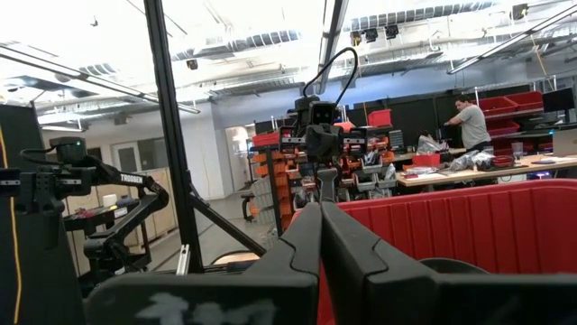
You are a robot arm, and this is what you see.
1. In this picture, how far from the camera is point (293, 174)?
2.57 metres
2. Compare the depth of point (236, 120) and point (45, 311); which is closer to the camera?
Point (45, 311)
3. Guess how far point (67, 236) is from the lens.
2.47 metres
4. What's the distance from my viewpoint to point (436, 162)?
2.67 metres
5. What's the z-distance of point (449, 222) from the camera?
0.47 metres
